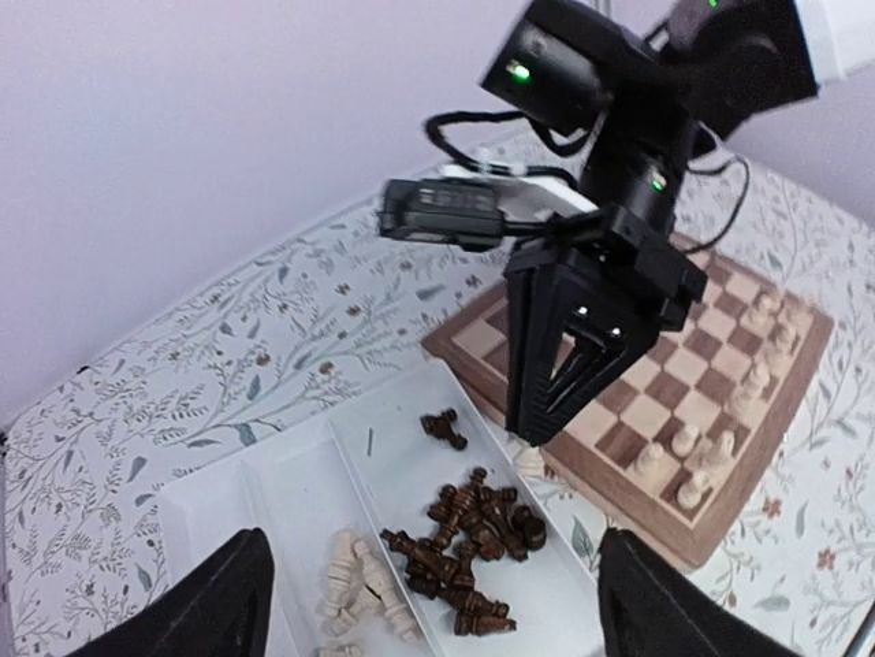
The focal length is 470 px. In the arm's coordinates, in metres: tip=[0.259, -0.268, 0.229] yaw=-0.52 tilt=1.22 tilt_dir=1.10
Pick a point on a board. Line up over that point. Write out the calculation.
Board: pixel (681, 383)
Spot straight below the gripper: (483, 642)
Error right in the picture: about 0.167 m
Error up in the picture: about 0.166 m
Picture right, in the arm's axes = (cos(yaw), sin(yaw)) = (cos(-0.52), sin(-0.52)) = (0.868, -0.497)
Picture up, in the arm's axes = (-sin(yaw), cos(yaw)) = (0.497, 0.868)
Move = error right * picture right + error up * picture up = 0.167 * (0.868, -0.497) + 0.166 * (0.497, 0.868) = (0.227, 0.061) m
Target = tip + move = (0.259, -0.268) + (0.227, 0.061) = (0.486, -0.207) m
Length of the move = sqrt(0.227^2 + 0.061^2) = 0.235 m
Lined up already (within 0.02 m)? 0.235 >= 0.02, so no
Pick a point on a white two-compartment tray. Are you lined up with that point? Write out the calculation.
White two-compartment tray: pixel (360, 468)
Spot straight below the gripper: (483, 642)
Error right in the picture: about -0.090 m
Error up in the picture: about 0.135 m
Picture right, in the arm's axes = (cos(yaw), sin(yaw)) = (cos(-0.52), sin(-0.52)) = (0.868, -0.497)
Picture up, in the arm's axes = (-sin(yaw), cos(yaw)) = (0.497, 0.868)
Move = error right * picture right + error up * picture up = -0.090 * (0.868, -0.497) + 0.135 * (0.497, 0.868) = (-0.011, 0.162) m
Target = tip + move = (0.259, -0.268) + (-0.011, 0.162) = (0.248, -0.106) m
Length of the move = sqrt((-0.011)^2 + 0.162^2) = 0.162 m
Lined up (within 0.02 m)? 0.162 >= 0.02, so no
